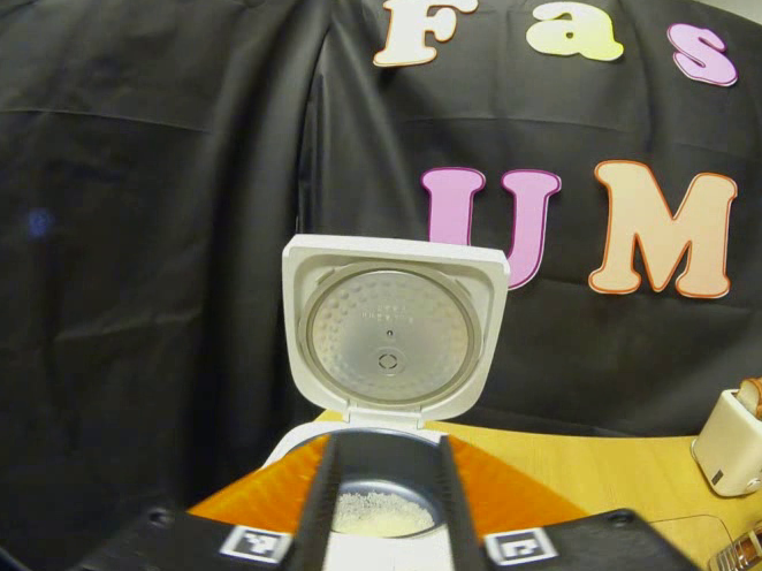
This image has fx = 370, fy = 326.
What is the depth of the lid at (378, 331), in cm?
40.3
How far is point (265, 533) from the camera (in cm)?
6.6
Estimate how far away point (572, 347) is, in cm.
68.3
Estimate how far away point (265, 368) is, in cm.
76.9
